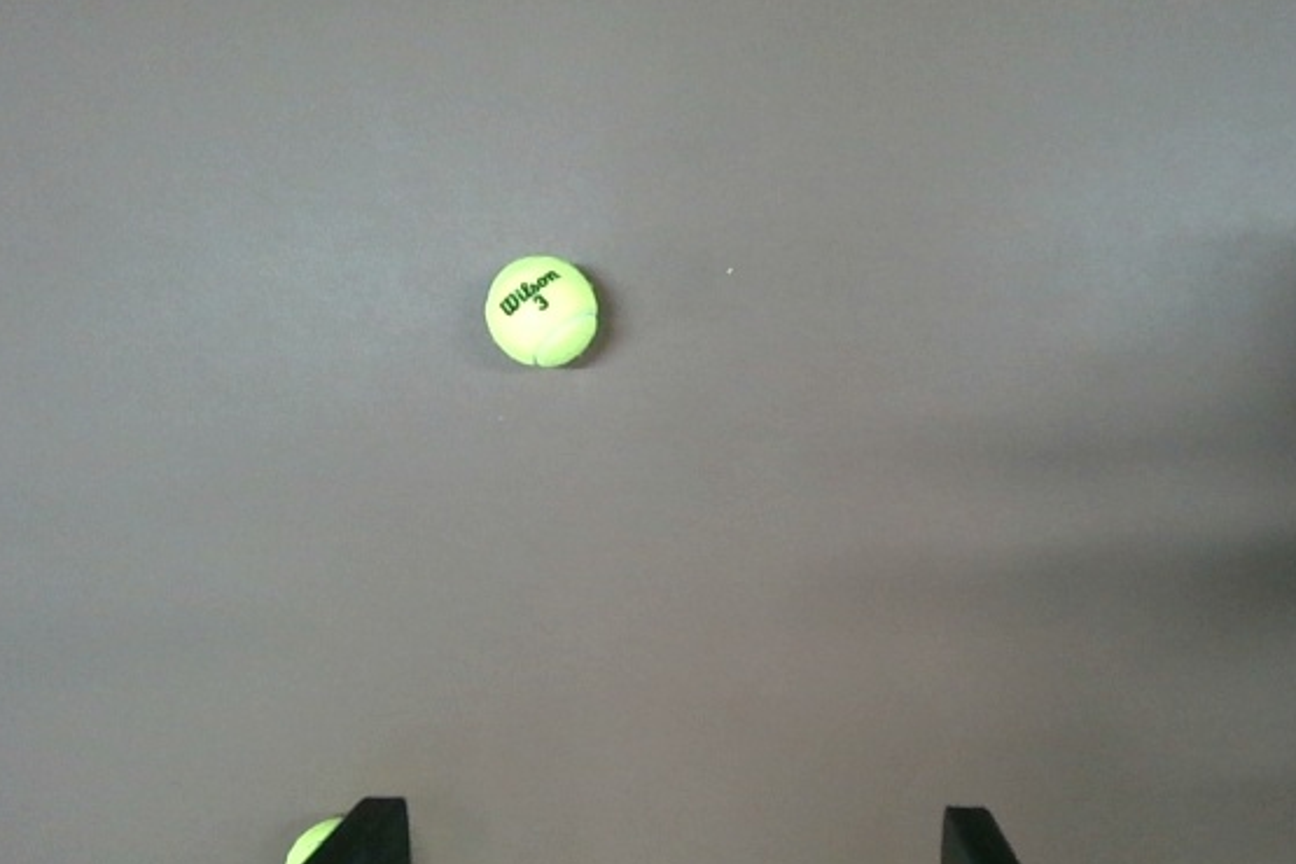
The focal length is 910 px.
Query: Quick one: is the ball at (542, 300) under 3 centimeters wide?
[a] No [b] Yes
Result: a
